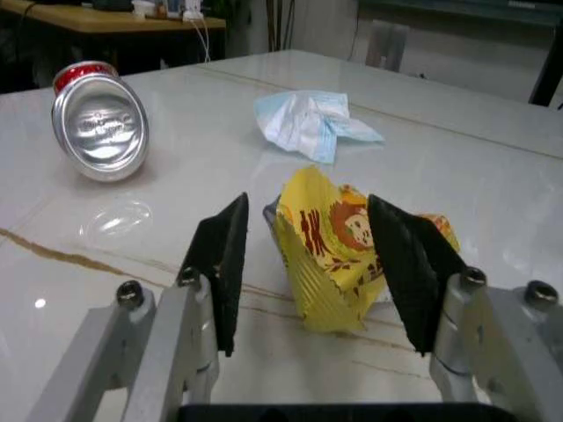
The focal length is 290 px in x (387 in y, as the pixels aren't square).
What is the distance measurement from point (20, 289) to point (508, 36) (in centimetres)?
233.3

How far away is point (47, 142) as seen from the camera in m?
0.238

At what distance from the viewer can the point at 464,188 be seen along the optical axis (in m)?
0.254

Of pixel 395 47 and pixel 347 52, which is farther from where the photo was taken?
pixel 347 52

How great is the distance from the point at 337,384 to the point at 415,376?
0.035 m

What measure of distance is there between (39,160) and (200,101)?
181mm

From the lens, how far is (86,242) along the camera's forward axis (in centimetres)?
15.7

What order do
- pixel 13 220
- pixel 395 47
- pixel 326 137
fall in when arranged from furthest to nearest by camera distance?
pixel 395 47, pixel 326 137, pixel 13 220

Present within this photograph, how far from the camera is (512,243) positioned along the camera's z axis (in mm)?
199

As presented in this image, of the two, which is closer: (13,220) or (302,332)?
(302,332)

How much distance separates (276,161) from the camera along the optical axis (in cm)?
25.5

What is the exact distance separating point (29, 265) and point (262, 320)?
120mm

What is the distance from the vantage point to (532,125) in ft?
1.455

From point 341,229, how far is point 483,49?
221.4 centimetres

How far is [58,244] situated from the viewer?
154mm

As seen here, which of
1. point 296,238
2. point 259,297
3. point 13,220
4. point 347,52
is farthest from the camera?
point 347,52

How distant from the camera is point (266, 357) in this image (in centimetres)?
11.9

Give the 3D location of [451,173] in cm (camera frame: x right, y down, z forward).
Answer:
(16.8, -2.7, 27.5)

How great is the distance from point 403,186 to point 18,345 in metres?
0.254

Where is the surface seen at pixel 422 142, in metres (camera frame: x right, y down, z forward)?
(0.168, -0.060, 0.331)

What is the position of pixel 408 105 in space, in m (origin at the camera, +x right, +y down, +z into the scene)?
(0.208, -0.128, 0.456)

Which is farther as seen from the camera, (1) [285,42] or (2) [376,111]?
(1) [285,42]

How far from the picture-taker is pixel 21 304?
0.412ft
